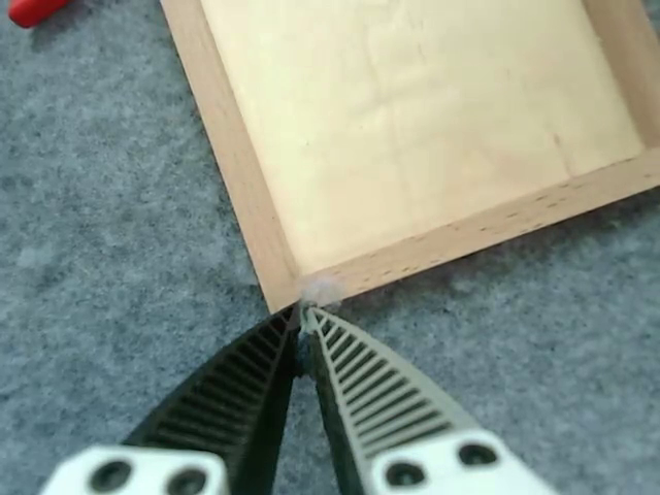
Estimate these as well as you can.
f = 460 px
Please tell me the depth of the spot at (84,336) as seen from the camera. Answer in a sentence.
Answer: Its depth is about 137 mm.
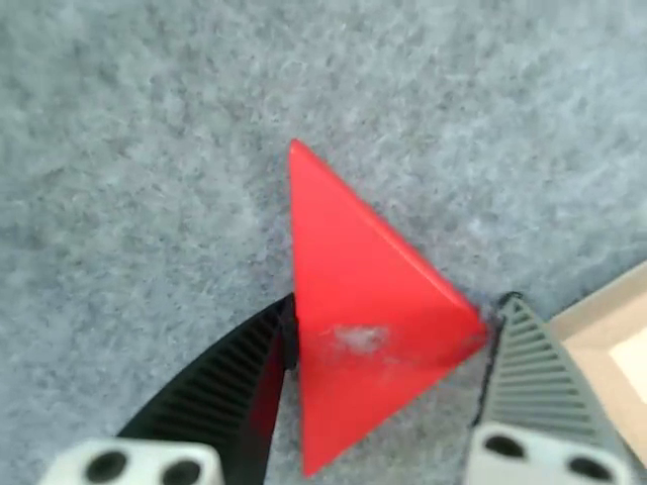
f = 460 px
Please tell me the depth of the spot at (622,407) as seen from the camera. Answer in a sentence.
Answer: Its depth is about 115 mm.
